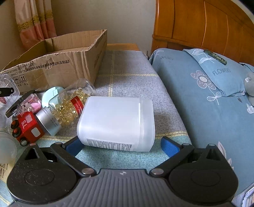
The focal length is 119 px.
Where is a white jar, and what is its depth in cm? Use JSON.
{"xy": [115, 122], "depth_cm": 12.5}
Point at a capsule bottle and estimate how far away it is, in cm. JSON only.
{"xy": [70, 105], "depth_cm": 14.9}
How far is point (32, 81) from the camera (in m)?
0.193
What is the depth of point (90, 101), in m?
0.144
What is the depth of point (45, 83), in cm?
20.0
